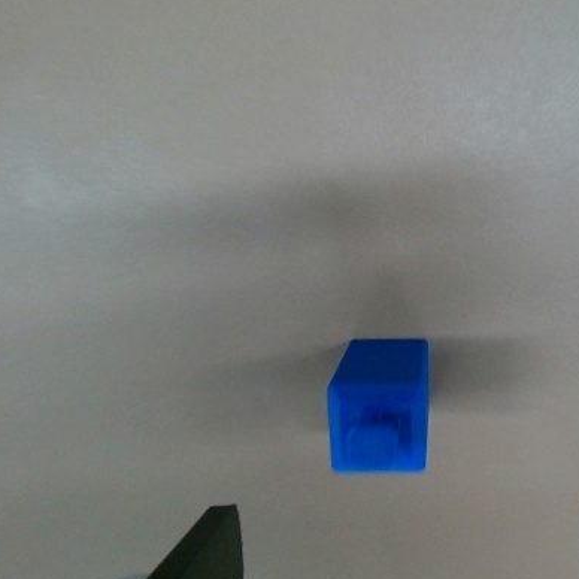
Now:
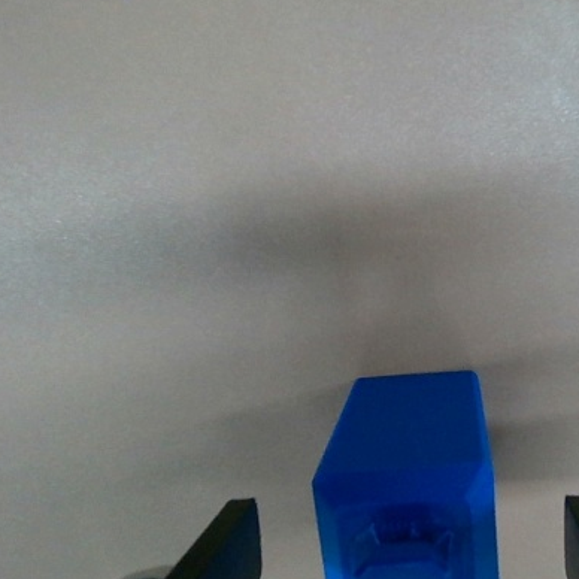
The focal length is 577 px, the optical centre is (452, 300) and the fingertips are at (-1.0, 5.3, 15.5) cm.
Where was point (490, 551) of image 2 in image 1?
[422, 433]
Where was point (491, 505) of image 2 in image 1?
[424, 408]
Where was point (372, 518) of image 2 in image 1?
[359, 409]
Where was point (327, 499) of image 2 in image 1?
[335, 394]
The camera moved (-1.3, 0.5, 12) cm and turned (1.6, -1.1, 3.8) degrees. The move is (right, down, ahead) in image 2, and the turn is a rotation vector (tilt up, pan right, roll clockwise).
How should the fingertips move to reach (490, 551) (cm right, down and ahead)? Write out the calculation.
In image 1: (422, 433)
Lens distortion: small
Without the rotation = (422, 433) rotated by (-1.6, 1.1, -3.8) degrees = (442, 451)
Parallax in y = 451 - 551 = -100 px
Pixels from centre = 451 - 300 = 151 px
Depth = (focal length * move down - pixels from centre * move ahead) / parallax = (577 * 0.5 - 151 * 12) / (-100) = (288.5 - 1812) / (-100) = -1523.5 / (-100) = 15.2 cm
Right of the camera = (x - centre x) * depth / focal length = (490 - 452) * 15.2 / 577 = 1.0 cm
Down from the camera = (y - centre y) * depth / focal length = (551 - 300) * 15.2 / 577 = 6.6 cm
From the fingertips = (right, down, depth) - fingertips = (1.0, 6.6, 15.2) - (-1.0, 5.3, 15.5) = (2.0, 1.3, -0.3) cm
If I closed now, would that point be between the fingertips? maybe
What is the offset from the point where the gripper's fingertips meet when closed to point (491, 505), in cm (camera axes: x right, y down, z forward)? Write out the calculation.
In image 1: (424, 408)
Lens distortion: small
Without the rotation = (424, 408) rotated by (-1.6, 1.1, -3.8) degrees = (443, 426)
Parallax in y = 426 - 505 = -79 px
Pixels from centre = 426 - 300 = 126 px
Depth = (focal length * move down - pixels from centre * move ahead) / parallax = (577 * 0.5 - 126 * 12) / (-79) = (288.5 - 1512) / (-79) = -1223.5 / (-79) = 15.5 cm
Right of the camera = (x - centre x) * depth / focal length = (491 - 452) * 15.5 / 577 = 1.0 cm
Down from the camera = (y - centre y) * depth / focal length = (505 - 300) * 15.5 / 577 = 5.5 cm
From the fingertips = (right, down, depth) - fingertips = (1.0, 5.5, 15.5) - (-1.0, 5.3, 15.5) = (2.0, 0.2, 0.0) cm
If I closed now, would that point be between the fingertips? maybe
